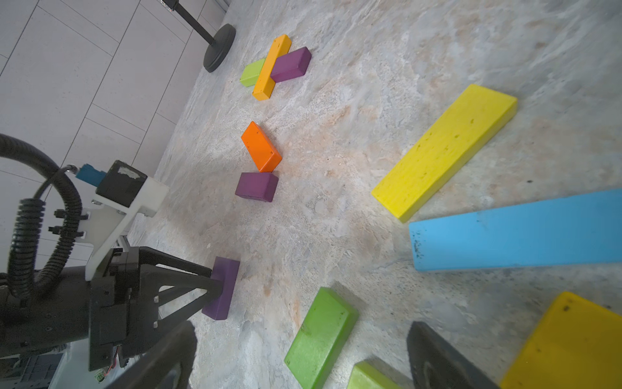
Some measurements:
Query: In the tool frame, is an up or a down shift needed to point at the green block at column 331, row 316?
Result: down
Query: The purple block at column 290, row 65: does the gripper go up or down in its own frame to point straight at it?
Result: up
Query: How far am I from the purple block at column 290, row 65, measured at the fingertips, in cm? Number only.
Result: 30.0
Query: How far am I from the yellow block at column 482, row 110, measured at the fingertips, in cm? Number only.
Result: 15.8
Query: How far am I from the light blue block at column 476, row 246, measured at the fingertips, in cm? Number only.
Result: 10.1
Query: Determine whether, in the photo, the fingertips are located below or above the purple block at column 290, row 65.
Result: below
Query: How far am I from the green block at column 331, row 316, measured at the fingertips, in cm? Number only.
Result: 6.9
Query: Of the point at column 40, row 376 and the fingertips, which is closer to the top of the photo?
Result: the fingertips
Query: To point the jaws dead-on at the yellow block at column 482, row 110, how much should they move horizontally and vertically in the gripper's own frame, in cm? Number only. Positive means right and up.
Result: (11.0, 7.7)
